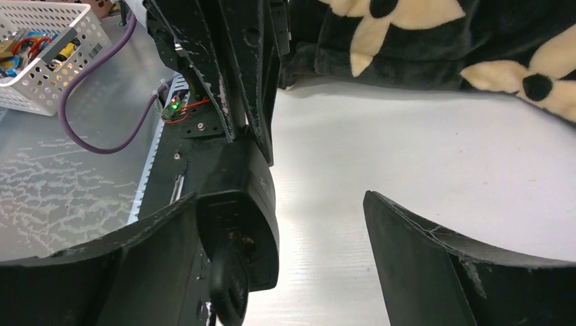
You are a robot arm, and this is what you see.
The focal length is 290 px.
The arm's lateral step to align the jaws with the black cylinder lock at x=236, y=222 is 18 millimeters to the left.
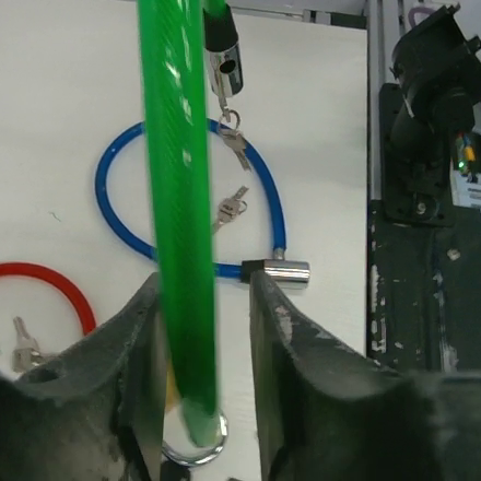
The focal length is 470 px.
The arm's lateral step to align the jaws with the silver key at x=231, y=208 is 17 millimeters to the right.
